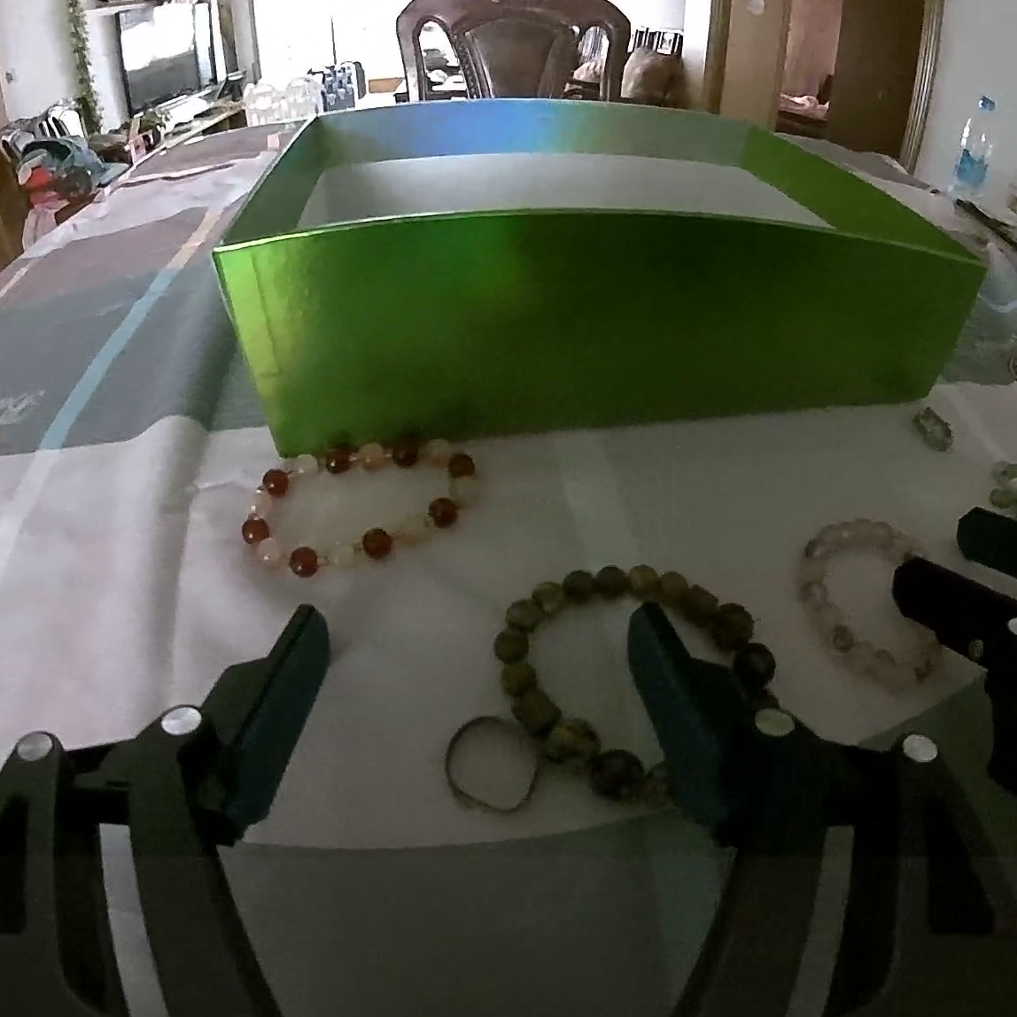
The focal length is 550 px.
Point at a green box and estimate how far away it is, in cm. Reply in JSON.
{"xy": [600, 263], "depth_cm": 12.6}
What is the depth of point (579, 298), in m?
0.133
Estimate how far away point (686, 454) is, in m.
0.162
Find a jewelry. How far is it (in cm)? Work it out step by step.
Location: (403, 452)
Endpoints: (241, 531), (475, 474)
Size in the image = √((475 − 241)² + (531 − 474)²) = 241 px
Real size ≈ 6.8 cm
Distance = focal length × real size ÷ size in the image = 550 × 6.8 ÷ 241 = 15.5 cm
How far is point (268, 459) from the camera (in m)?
0.163
